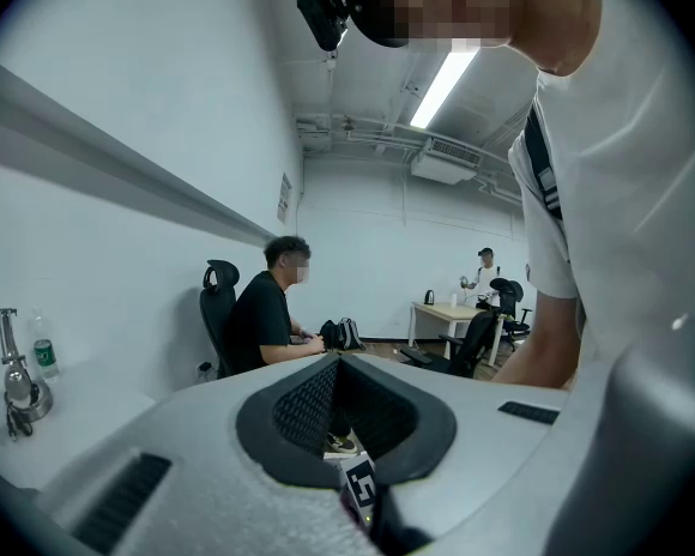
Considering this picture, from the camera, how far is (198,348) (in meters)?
0.909

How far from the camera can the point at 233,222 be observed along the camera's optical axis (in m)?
1.163

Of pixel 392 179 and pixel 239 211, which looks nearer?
pixel 239 211

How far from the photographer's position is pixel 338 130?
1.893m

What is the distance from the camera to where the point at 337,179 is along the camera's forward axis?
2.490 metres

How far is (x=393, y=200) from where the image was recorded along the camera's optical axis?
261.5cm

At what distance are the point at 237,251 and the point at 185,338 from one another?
0.761 meters

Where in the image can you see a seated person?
(264, 320)

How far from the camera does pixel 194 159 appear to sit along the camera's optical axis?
547 millimetres

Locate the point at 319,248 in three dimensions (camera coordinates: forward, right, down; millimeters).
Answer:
(2542, -402, -420)

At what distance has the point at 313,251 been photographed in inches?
99.76

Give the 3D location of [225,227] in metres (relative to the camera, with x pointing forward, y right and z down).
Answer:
(1.089, -0.853, -0.351)

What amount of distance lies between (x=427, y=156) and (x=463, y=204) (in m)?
1.256

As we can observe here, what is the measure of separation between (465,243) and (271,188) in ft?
10.066

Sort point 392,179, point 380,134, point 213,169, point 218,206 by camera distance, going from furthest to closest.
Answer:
point 392,179
point 380,134
point 218,206
point 213,169

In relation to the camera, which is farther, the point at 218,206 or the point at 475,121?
the point at 475,121

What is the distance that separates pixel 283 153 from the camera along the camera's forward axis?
5.135 ft

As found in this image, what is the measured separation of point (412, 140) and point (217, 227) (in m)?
2.559
